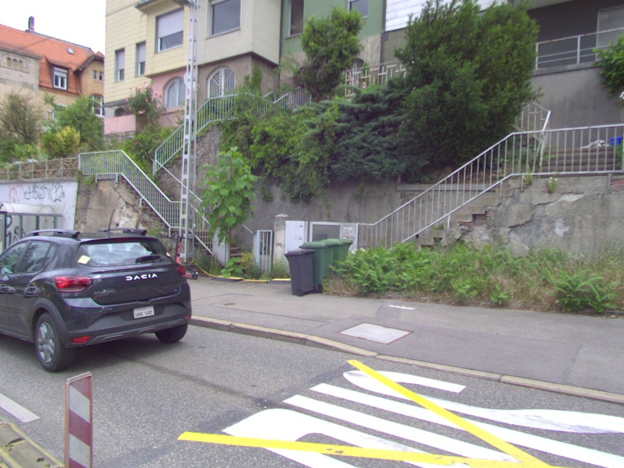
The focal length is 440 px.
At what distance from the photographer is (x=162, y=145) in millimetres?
17065

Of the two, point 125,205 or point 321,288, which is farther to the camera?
point 125,205

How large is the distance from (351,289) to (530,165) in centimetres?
552

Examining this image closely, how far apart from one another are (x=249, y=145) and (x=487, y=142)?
7.82 metres

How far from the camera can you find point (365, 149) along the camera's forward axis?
11.4m

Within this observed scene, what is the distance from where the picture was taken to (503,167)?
11.2 metres

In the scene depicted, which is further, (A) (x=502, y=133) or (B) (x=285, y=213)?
(B) (x=285, y=213)

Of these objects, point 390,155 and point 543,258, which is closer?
point 543,258

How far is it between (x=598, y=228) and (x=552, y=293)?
2058 mm

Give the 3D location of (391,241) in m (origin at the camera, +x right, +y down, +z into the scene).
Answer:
(2.14, 0.19, 12.10)

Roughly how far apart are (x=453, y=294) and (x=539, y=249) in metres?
2.01

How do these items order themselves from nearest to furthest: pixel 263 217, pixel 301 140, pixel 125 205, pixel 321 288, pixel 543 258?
pixel 543 258, pixel 321 288, pixel 301 140, pixel 263 217, pixel 125 205

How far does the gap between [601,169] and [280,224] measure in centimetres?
854

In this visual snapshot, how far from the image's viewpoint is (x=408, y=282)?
9.21 m

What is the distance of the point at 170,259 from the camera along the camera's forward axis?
4584 mm

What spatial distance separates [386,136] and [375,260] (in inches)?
161

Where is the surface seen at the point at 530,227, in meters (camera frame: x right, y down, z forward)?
(4.29, -0.12, 8.93)

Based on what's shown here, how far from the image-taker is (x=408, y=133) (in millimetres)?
10594

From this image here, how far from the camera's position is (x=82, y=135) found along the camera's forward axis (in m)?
24.2

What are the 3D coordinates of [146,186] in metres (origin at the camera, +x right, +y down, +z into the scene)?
(-5.74, -1.60, 15.18)

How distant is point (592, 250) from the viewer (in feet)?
26.6

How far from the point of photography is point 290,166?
14.0 m

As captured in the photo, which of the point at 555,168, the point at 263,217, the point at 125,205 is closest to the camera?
the point at 555,168
